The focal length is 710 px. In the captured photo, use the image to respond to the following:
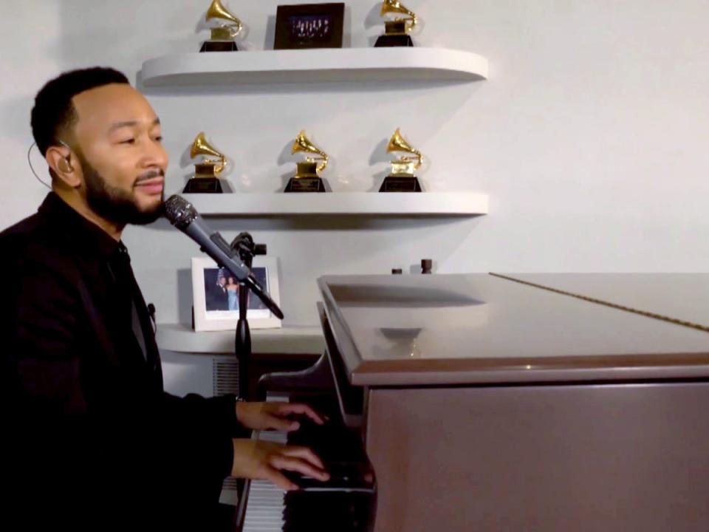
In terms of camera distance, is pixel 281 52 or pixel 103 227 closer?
pixel 103 227

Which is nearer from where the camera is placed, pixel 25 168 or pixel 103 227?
pixel 103 227

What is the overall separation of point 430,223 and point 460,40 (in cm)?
68

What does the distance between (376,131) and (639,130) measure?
966 mm

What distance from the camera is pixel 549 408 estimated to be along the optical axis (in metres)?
0.76

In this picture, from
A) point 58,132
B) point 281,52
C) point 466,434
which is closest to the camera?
point 466,434

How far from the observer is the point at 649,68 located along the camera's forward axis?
258cm

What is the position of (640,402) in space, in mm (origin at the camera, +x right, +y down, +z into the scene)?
(308, 147, 761)

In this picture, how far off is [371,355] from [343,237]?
6.31 ft

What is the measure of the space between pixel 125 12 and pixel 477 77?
133 centimetres

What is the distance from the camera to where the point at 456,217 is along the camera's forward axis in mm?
2643

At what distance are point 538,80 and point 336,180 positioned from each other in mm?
828

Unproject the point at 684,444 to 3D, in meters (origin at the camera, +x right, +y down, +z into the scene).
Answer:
(0.36, 0.19, 0.77)

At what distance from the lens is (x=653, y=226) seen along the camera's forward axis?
8.60 ft

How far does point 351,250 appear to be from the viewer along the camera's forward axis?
268 cm

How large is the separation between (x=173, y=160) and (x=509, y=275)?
4.41 ft

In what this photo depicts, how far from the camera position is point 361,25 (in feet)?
8.50

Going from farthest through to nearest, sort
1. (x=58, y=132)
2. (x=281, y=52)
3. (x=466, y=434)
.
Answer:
(x=281, y=52)
(x=58, y=132)
(x=466, y=434)

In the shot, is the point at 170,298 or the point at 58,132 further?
the point at 170,298

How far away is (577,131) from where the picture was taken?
2.61 m

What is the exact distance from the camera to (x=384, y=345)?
833 mm

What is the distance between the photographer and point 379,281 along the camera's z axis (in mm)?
1752

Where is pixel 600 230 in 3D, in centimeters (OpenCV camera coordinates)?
(92, -13, 263)
